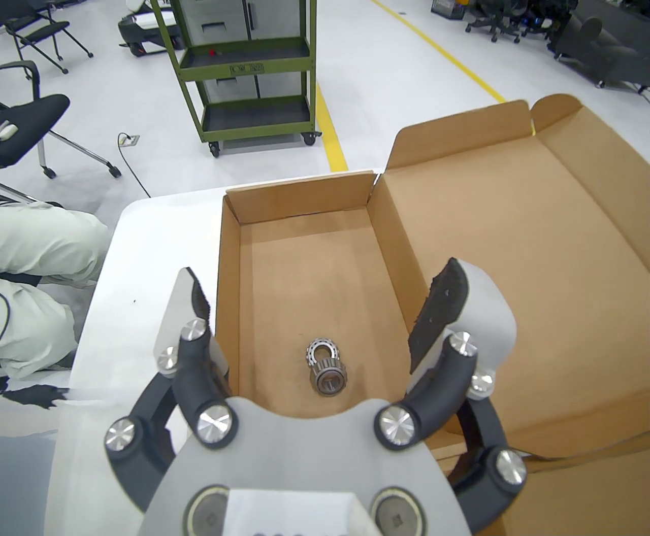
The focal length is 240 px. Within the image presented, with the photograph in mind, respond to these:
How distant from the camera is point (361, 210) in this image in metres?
0.372

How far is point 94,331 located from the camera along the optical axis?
0.997 ft

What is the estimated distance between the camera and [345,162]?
1345mm

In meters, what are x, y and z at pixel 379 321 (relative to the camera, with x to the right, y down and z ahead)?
(0.072, 0.076, 0.287)

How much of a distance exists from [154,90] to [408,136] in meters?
2.402

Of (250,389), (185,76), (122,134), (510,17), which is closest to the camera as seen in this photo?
(250,389)

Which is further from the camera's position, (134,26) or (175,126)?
(134,26)

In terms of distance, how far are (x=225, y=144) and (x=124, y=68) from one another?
1796 millimetres

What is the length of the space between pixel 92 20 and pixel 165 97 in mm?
3644

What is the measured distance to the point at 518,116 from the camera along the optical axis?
271 mm

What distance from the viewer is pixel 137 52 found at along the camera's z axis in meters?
2.220

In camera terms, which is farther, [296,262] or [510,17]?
[510,17]

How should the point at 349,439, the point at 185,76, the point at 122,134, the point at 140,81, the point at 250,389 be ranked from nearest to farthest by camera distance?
the point at 349,439
the point at 250,389
the point at 185,76
the point at 122,134
the point at 140,81

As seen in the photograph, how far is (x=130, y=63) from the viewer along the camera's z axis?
2174 millimetres

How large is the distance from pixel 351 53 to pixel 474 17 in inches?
69.86

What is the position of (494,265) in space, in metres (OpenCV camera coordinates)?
(0.172, 0.009, 0.230)

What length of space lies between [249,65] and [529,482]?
1.437m

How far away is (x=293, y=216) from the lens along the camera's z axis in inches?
14.71

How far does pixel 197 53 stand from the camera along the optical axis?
1.185m

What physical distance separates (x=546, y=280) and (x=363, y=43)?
2864 millimetres

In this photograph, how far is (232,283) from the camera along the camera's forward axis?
0.973 ft

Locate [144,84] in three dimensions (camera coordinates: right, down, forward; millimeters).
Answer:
(-1432, -1430, 1917)

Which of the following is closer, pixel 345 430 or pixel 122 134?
pixel 345 430
